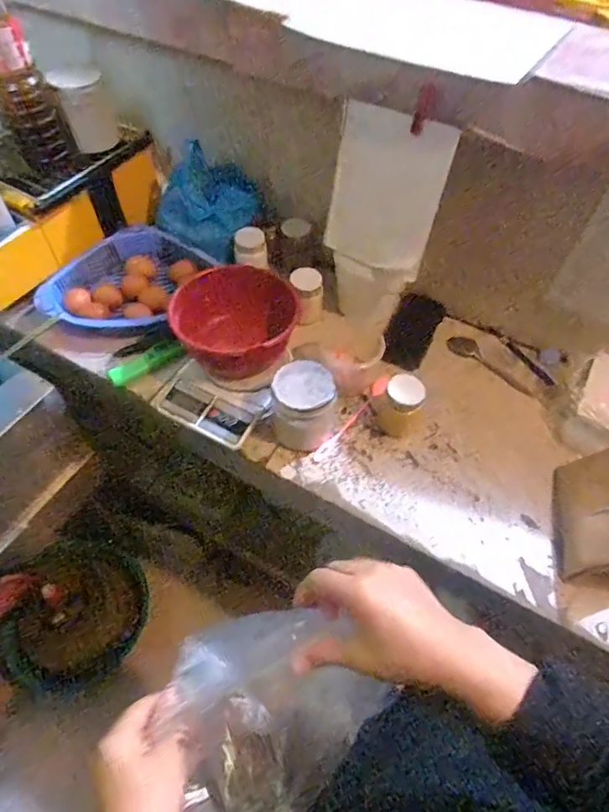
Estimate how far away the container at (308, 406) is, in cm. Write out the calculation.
Edge pixels: (304, 359), (304, 452)
Actual span across the line of sight ≈ 13.3 cm
Span in pixels = 452 − 359 = 93 px
Focal length ≈ 490 px
Depth = focal length × actual span ÷ span in pixels = 490 × 13.3 ÷ 93 = 70.1 cm
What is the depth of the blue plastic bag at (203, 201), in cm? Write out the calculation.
Edge pixels: (173, 166), (261, 217)
Actual span across the line of sight ≈ 17.9 cm
Span in pixels = √((261 − 173)² + (217 − 166)²) = 102 px
Depth = focal length × actual span ÷ span in pixels = 490 × 17.9 ÷ 102 = 86.0 cm
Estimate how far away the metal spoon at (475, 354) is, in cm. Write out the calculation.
Edge pixels: (446, 342), (533, 392)
Actual span across the line of sight ≈ 16.6 cm
Span in pixels = √((533 − 446)² + (392 − 342)²) = 100 px
Depth = focal length × actual span ÷ span in pixels = 490 × 16.6 ÷ 100 = 81.3 cm
